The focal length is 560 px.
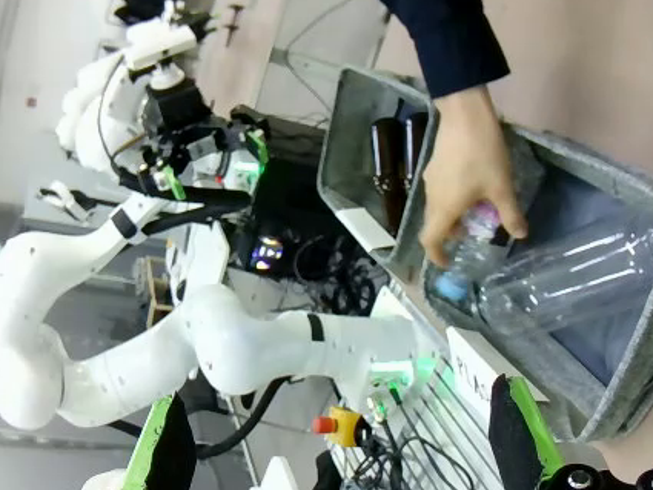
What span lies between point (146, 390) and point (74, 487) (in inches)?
95.92

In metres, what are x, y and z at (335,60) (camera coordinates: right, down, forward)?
(0.034, -0.662, 1.945)

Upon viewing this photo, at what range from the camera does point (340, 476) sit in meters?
1.195

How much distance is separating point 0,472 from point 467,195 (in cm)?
303.3

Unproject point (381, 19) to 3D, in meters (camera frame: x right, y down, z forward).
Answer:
(0.205, -0.835, 1.958)

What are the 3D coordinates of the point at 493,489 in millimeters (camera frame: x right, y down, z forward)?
(251, 362, 758)

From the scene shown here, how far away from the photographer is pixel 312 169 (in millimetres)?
2037

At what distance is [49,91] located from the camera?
188.66 inches

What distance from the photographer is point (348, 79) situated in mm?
849

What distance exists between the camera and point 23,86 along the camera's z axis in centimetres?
466.9

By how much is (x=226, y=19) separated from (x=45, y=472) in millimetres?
2536

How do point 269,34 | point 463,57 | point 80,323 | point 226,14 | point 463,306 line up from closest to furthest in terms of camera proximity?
point 463,57 → point 463,306 → point 269,34 → point 226,14 → point 80,323

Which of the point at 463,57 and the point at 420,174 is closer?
the point at 463,57

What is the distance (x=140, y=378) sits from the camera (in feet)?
2.658

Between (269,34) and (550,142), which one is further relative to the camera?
(269,34)

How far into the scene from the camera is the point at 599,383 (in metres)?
0.479

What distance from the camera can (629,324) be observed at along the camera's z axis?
1.514 feet

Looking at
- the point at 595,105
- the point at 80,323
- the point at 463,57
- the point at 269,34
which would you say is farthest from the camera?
the point at 80,323

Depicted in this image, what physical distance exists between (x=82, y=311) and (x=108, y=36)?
101.00 inches

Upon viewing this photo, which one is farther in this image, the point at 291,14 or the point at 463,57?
the point at 291,14

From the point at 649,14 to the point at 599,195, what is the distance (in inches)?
7.92

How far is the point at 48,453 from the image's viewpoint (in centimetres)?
278.6

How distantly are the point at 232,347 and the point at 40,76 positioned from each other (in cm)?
497.4
